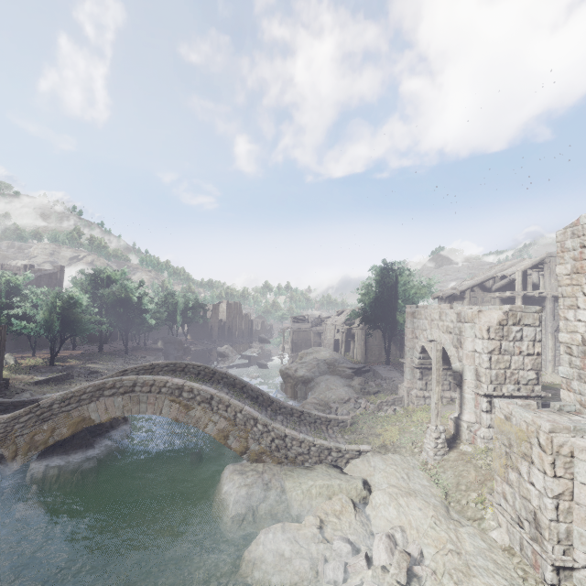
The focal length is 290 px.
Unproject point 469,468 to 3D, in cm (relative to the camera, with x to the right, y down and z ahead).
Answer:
(667, 664, 1109)

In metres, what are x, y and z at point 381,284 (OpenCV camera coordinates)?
(10.53, -1.04, 34.91)

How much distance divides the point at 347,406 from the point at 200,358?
43.4m

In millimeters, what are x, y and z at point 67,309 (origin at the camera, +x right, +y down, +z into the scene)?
(-23495, 1668, 30500)

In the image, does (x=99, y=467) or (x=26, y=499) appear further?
(x=99, y=467)

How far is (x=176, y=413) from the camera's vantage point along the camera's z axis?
13.1 meters

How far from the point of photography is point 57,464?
1312 cm

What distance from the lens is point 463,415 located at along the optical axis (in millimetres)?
13289

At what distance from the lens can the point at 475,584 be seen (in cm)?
700

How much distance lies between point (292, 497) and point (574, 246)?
12.6 meters

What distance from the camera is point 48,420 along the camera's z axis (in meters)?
12.8

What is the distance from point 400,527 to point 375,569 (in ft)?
6.12

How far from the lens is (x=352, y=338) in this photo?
51.6 m

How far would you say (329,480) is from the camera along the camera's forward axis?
36.8 ft

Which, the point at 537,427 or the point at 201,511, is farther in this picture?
the point at 201,511

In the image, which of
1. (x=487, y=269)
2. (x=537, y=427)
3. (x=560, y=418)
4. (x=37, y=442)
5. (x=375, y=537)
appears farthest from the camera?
(x=487, y=269)

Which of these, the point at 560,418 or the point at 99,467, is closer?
the point at 560,418

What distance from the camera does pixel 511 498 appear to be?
816 cm

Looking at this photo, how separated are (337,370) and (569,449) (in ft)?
81.2

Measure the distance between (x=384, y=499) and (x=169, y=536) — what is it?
7729 mm

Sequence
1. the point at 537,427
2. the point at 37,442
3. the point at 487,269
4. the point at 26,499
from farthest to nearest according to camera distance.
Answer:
the point at 487,269
the point at 37,442
the point at 26,499
the point at 537,427

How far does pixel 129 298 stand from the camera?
42438mm

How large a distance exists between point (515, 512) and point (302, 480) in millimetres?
6867
